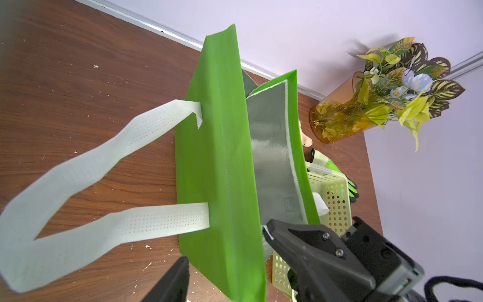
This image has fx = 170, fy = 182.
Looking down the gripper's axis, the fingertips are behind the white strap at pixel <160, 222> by 4 cm.
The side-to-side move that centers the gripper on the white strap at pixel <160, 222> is 7 cm left.
